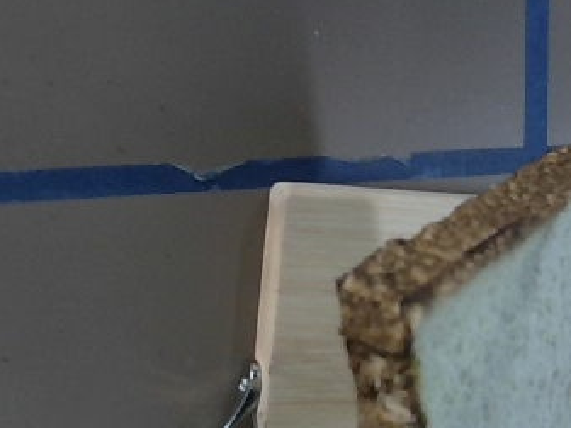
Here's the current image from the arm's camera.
How far is the surface at (364, 155) from the surface at (522, 82)?
[A] 3.5 cm
[B] 1.8 cm
[C] 6.7 cm
[D] 1.0 cm
[C] 6.7 cm
Estimate how far from the lens the surface at (364, 155) is.
[A] 11.1 cm
[B] 43.8 cm
[C] 17.5 cm
[D] 27.7 cm
[D] 27.7 cm
Which is the more faraway one, the surface at (519, 72) or the surface at (551, 235)?
[A] the surface at (519, 72)
[B] the surface at (551, 235)
[A] the surface at (519, 72)
What is the distance between the surface at (199, 349) and the surface at (519, 72), measured point to point?
[A] 7.0 cm
[B] 15.2 cm
[B] 15.2 cm
What's the z-distance of the surface at (537, 84) from the camera?
[A] 54.1 cm
[B] 28.9 cm
[C] 15.4 cm
[D] 101.6 cm
[B] 28.9 cm
Camera-to-surface at (522, 82) range?
[A] 28.7 cm
[B] 53.5 cm
[C] 15.4 cm
[A] 28.7 cm
how far the surface at (551, 235) from the surface at (537, 84)
[A] 13.6 cm
[B] 8.7 cm
[A] 13.6 cm
